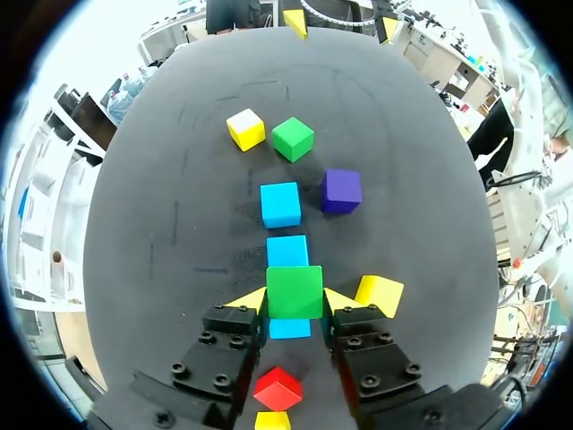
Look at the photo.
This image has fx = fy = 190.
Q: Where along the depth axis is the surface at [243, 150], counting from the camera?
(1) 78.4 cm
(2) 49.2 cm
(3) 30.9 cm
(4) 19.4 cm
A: 4
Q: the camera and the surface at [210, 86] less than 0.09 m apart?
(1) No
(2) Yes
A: 1
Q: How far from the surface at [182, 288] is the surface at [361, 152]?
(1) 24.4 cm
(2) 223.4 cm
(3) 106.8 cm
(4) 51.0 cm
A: 1
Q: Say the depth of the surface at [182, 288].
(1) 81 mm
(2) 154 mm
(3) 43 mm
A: 2
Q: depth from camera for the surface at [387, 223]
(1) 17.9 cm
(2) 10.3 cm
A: 1
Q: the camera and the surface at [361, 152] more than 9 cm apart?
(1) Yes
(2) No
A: 1
